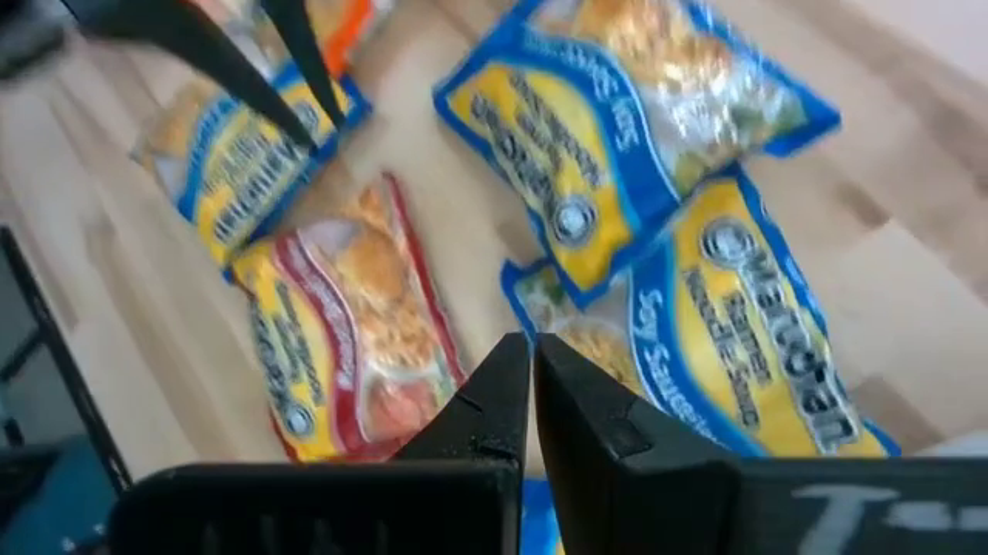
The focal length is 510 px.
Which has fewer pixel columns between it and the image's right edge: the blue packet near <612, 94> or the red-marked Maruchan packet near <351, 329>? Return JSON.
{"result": "the blue packet"}

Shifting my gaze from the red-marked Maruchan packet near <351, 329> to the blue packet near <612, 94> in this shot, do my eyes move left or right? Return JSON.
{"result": "right"}

